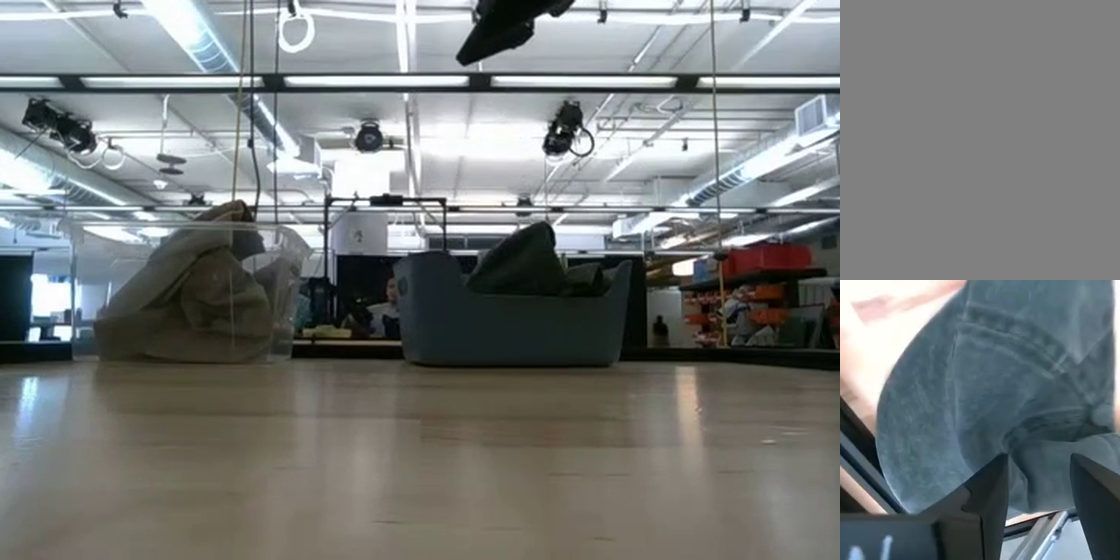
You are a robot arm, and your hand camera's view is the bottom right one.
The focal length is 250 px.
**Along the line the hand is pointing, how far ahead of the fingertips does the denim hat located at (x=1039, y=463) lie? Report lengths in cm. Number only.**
3.1

